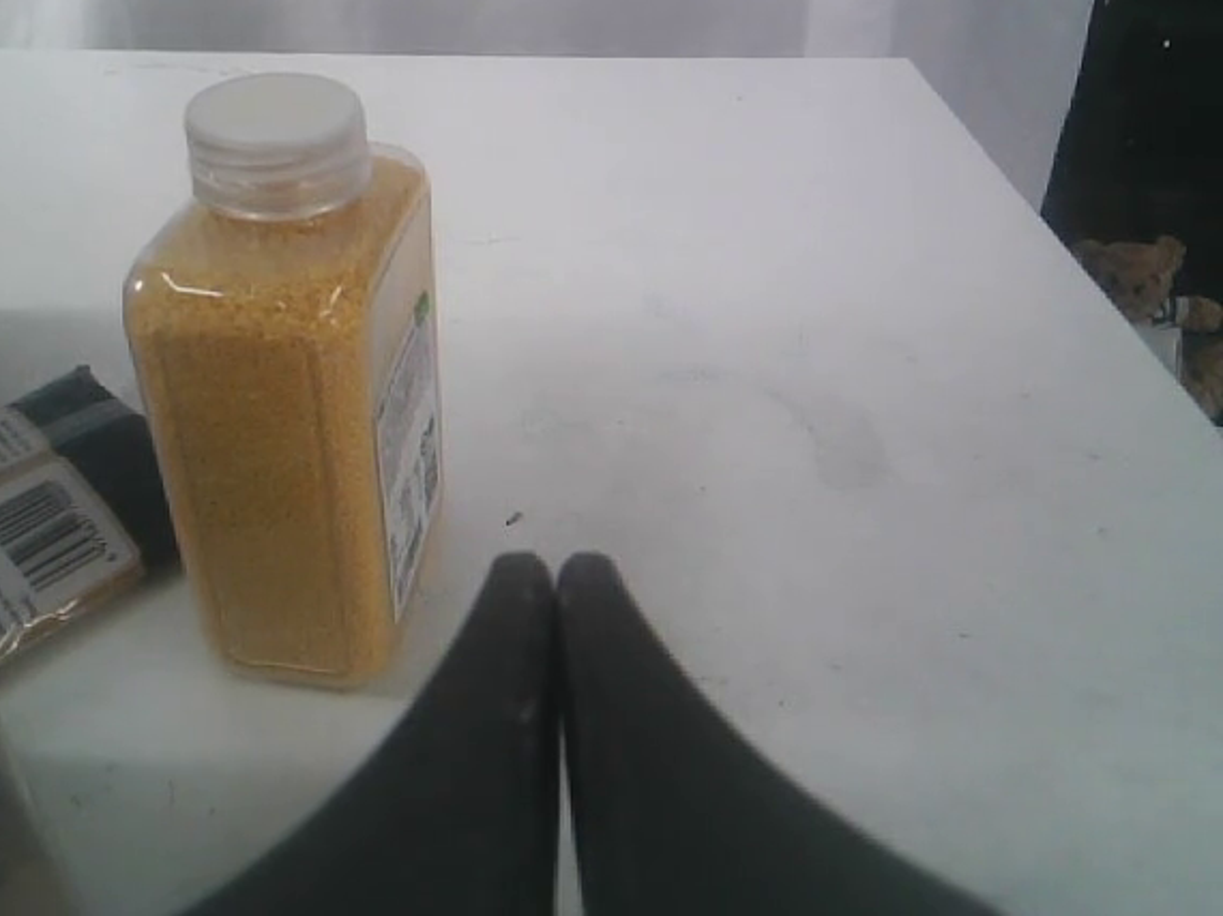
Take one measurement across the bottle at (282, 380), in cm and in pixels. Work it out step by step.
Physical size ≈ 16.5 cm
Edge pixels: (272, 76), (293, 680)
Apparent size = sqrt((293 - 272)^2 + (680 - 76)^2) = 604 px
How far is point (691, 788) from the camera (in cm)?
7.2
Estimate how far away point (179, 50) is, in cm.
77.6
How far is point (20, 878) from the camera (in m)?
0.242
